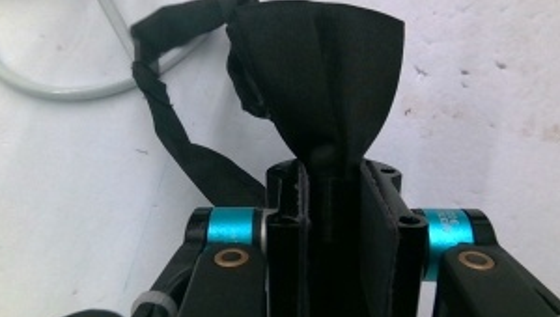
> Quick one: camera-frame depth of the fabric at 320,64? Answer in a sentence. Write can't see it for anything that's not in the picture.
From where the picture was taken, the fabric at 320,64 is about 8.2 centimeters away.
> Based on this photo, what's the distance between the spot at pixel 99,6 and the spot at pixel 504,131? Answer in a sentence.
In the real scene, the spot at pixel 99,6 and the spot at pixel 504,131 are separated by 18.5 centimeters, point to point.
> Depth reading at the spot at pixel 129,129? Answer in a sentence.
In camera coordinates, the spot at pixel 129,129 has a depth of 17.3 centimeters.
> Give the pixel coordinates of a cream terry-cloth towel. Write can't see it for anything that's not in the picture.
can't see it
